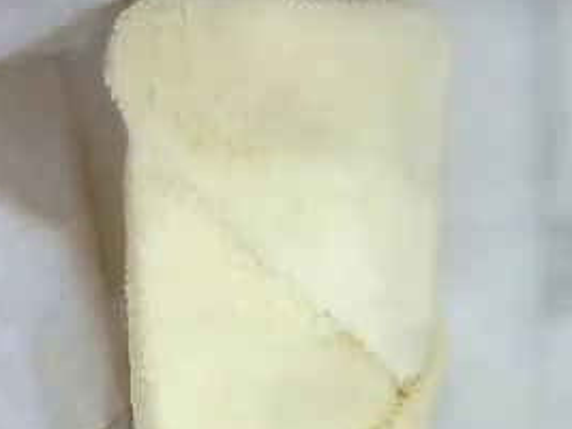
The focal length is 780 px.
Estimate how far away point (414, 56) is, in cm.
15.8
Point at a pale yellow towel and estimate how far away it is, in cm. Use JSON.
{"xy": [277, 342], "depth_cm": 17.3}
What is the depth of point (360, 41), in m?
0.150
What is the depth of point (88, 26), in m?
0.179
